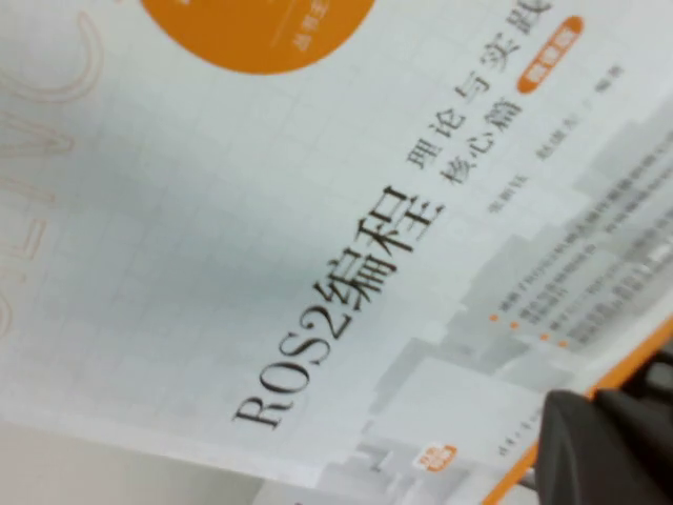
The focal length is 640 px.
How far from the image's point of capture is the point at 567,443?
0.100 meters

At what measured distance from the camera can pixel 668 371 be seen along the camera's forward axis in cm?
41.9

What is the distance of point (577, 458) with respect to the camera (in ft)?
0.304

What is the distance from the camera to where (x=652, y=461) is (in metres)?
0.092

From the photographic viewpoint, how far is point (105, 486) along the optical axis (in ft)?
1.751
